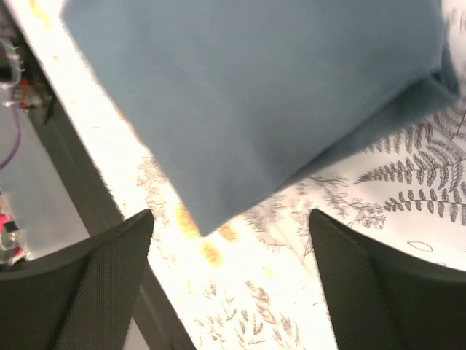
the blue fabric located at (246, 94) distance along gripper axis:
78 mm
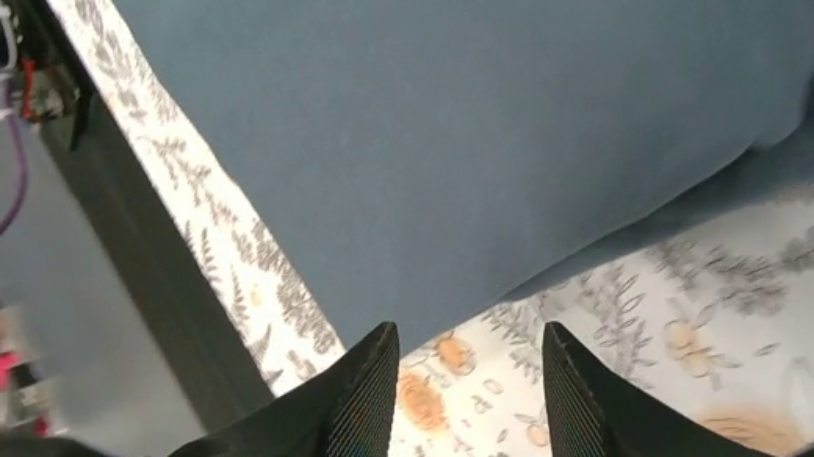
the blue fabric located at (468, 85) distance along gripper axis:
76 mm
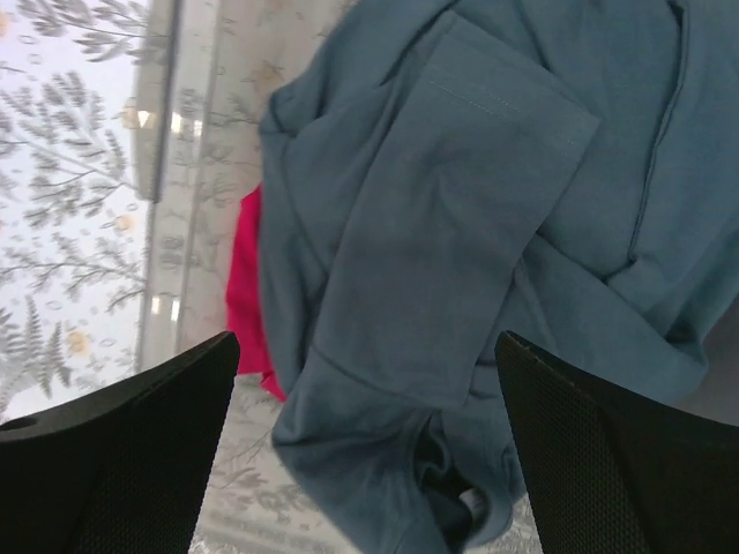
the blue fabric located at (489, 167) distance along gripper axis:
93 mm
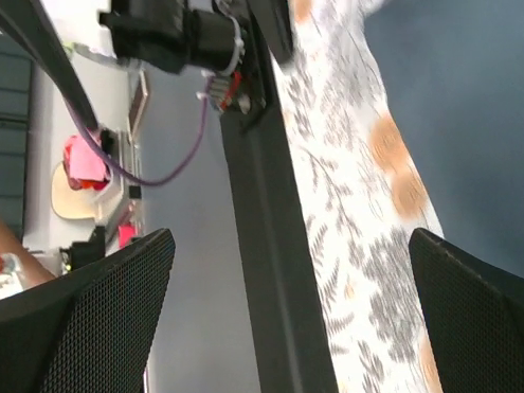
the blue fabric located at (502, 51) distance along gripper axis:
108 mm
